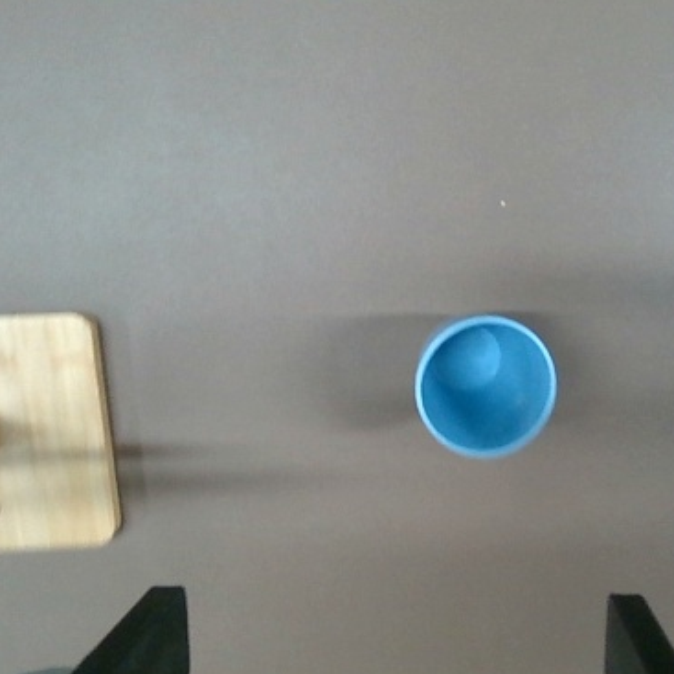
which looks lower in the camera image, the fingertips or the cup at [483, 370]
the fingertips
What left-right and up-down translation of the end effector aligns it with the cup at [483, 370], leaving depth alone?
38 mm to the right / 29 mm up
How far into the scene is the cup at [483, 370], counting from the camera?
497 mm
